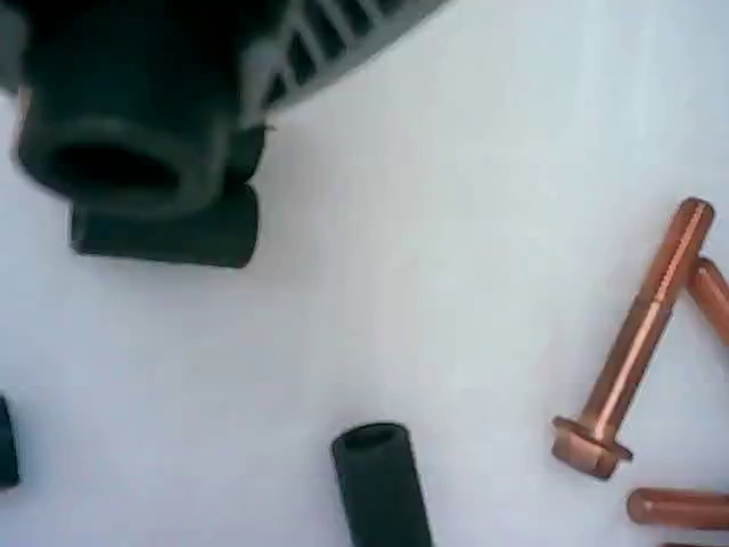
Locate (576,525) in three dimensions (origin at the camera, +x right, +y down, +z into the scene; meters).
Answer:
(0.076, 0.096, 0.196)

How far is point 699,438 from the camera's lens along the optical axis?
198 mm

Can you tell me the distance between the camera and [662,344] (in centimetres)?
20.4

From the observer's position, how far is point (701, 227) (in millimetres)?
195

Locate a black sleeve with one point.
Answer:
(115, 147)

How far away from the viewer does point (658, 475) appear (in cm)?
19.9

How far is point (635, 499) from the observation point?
7.72 inches

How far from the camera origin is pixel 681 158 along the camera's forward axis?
8.03 inches

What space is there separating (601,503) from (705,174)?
134 millimetres

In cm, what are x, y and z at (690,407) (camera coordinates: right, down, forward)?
(12.2, 5.2, 20.0)

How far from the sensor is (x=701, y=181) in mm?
203

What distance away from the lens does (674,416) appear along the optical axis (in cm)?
20.1
